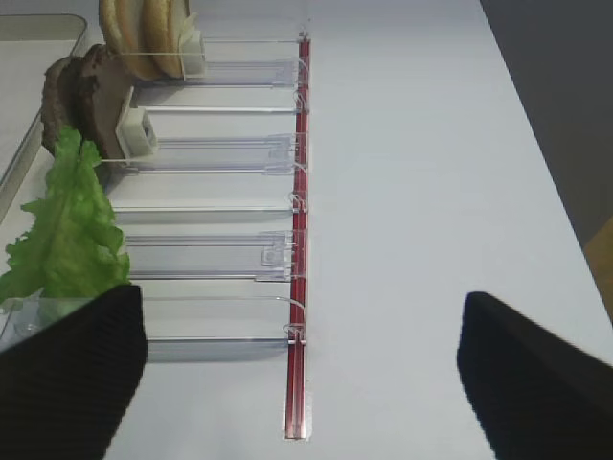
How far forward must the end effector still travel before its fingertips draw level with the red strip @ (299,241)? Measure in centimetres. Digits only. 20.7
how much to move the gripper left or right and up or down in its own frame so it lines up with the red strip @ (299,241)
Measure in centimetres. 0.6 to the left; 7.5 down
